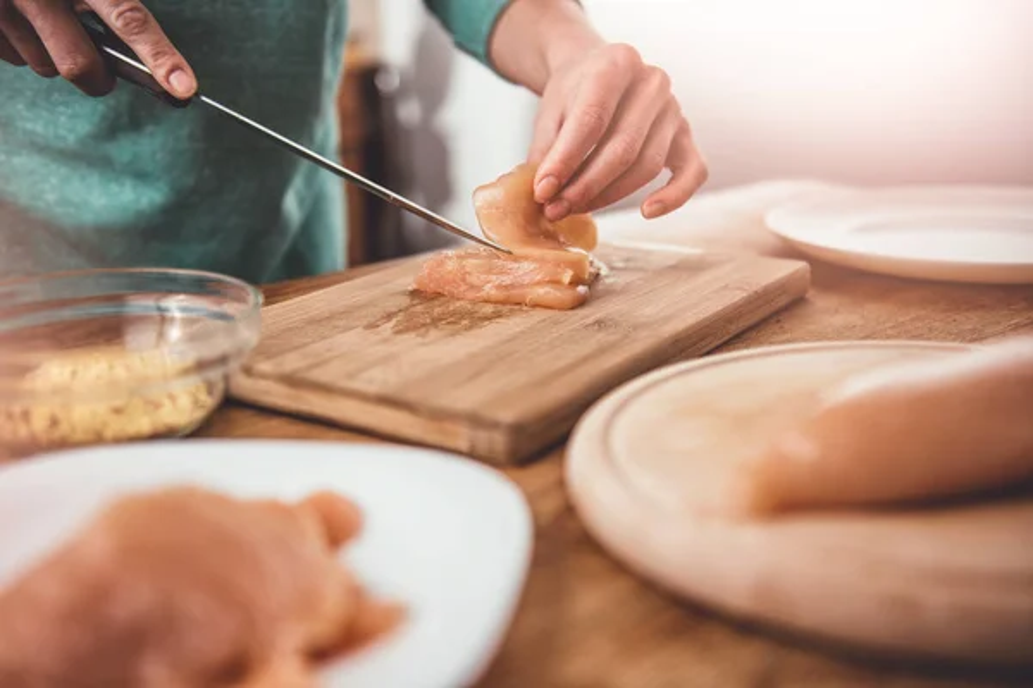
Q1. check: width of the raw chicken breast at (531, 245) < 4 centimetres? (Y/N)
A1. N

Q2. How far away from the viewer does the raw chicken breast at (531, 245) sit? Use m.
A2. 0.927 metres

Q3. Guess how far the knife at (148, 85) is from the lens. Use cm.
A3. 83.1 centimetres

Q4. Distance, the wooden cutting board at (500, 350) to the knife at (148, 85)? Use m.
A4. 0.250 metres

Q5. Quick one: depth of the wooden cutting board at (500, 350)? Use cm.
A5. 77.0 centimetres

